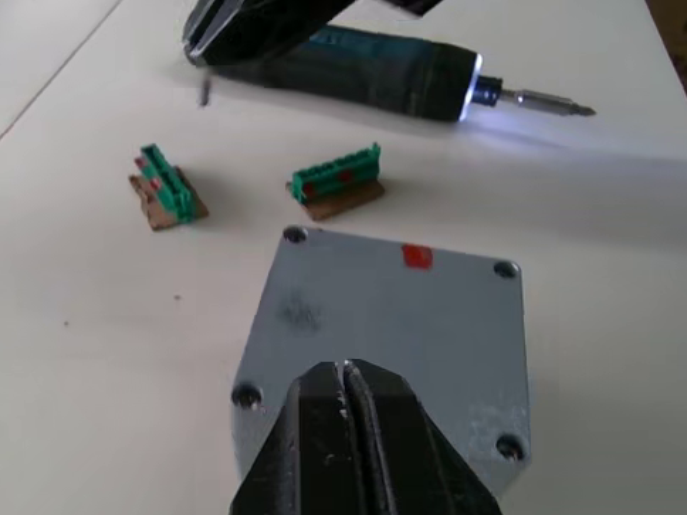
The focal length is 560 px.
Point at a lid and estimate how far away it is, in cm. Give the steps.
Position in the image: (400, 322)
Edges: (243, 350), (525, 368)
Span in pixels = √((525 - 243)² + (368 - 350)²) = 283 px
Actual span ≈ 7.9 cm
Distance from the camera = focal length × actual span / span in pixels = 560 × 7.9 / 283 = 15.6 cm
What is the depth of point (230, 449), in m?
0.198
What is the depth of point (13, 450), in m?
0.195
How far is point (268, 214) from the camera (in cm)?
27.3
